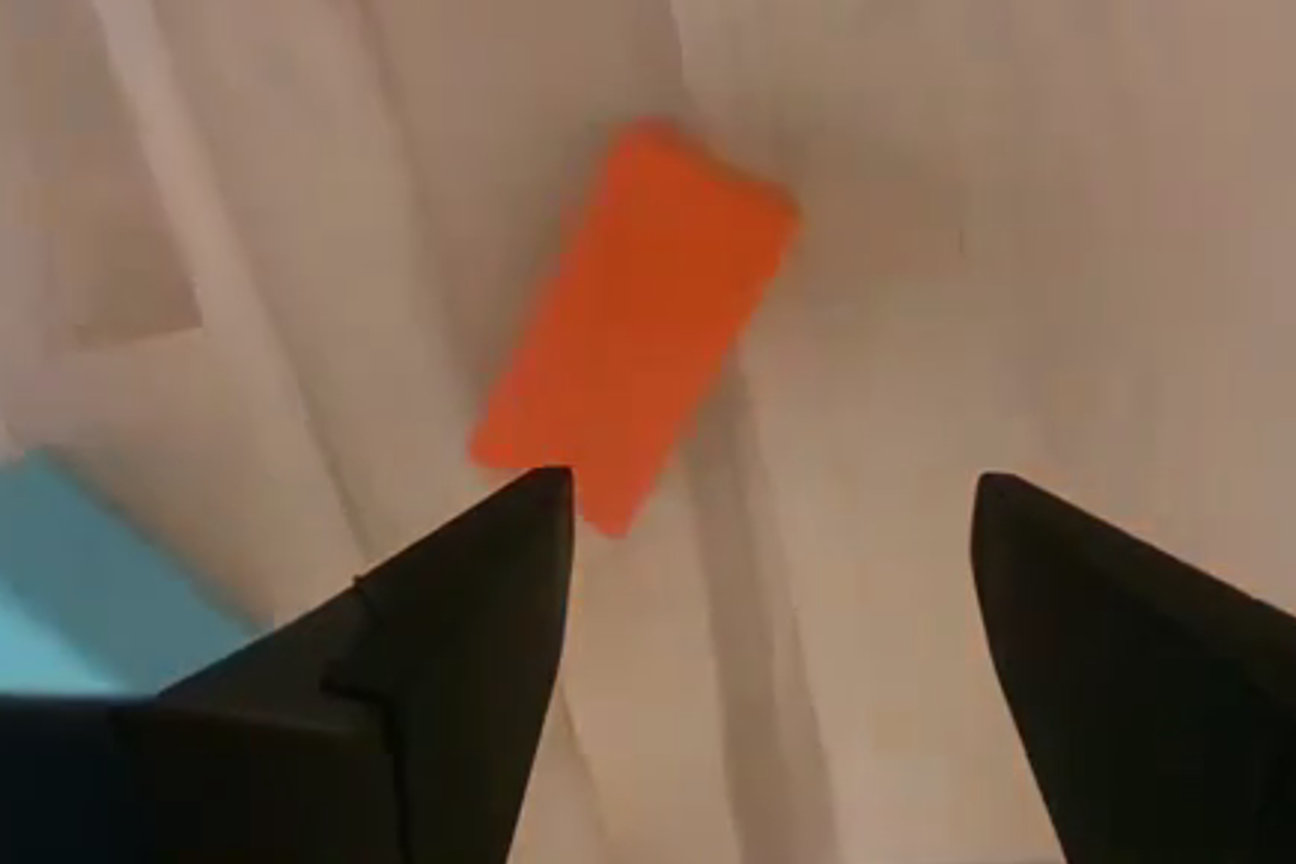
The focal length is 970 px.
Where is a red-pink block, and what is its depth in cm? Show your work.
Location: (633, 323)
Edges: (547, 278), (719, 373)
Apparent size = sqrt((719 - 547)**2 + (373 - 278)**2) = 196 px
Real size ~ 3.1 cm
Depth = focal length * real size / apparent size = 970 * 3.1 / 196 = 15.3 cm
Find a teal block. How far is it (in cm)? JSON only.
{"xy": [25, 582], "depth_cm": 16.3}
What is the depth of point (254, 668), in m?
0.063
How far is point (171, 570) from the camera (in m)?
0.184
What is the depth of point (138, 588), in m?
0.172
